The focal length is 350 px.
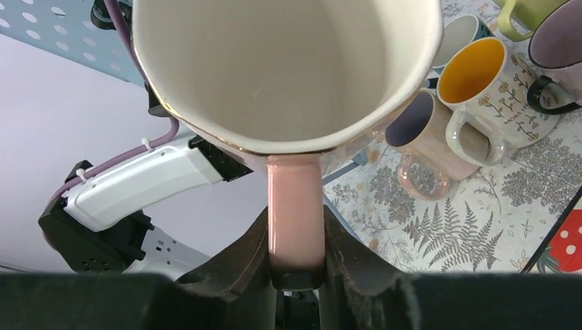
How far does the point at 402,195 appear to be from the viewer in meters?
0.57

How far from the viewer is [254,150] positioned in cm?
9.8

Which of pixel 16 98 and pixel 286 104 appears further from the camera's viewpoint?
pixel 16 98

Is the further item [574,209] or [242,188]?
[242,188]

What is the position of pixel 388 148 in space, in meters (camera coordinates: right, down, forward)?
(0.186, -0.031, 0.662)

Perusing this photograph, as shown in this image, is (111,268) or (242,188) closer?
(111,268)

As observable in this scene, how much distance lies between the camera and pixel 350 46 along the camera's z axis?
155mm

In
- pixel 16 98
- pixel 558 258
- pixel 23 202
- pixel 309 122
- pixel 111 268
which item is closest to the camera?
pixel 309 122

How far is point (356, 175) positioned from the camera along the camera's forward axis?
718 millimetres

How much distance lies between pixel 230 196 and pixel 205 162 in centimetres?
50.2

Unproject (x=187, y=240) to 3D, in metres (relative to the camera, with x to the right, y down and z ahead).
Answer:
(-0.247, 0.182, 0.845)

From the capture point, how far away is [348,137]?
0.321ft

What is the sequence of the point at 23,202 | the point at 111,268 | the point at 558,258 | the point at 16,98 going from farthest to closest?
1. the point at 23,202
2. the point at 16,98
3. the point at 111,268
4. the point at 558,258

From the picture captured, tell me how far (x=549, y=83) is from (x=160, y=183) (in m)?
0.41

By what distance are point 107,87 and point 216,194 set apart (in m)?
0.32

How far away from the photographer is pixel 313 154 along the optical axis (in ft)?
0.33

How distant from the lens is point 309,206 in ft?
0.34

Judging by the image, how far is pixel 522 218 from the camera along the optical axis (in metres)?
0.39

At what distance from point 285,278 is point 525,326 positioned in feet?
0.26

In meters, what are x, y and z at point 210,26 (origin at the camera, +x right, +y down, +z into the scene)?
(-0.032, -0.055, 0.140)

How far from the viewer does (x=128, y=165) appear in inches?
14.59

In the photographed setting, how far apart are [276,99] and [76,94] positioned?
665 millimetres

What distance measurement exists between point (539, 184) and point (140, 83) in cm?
67.0
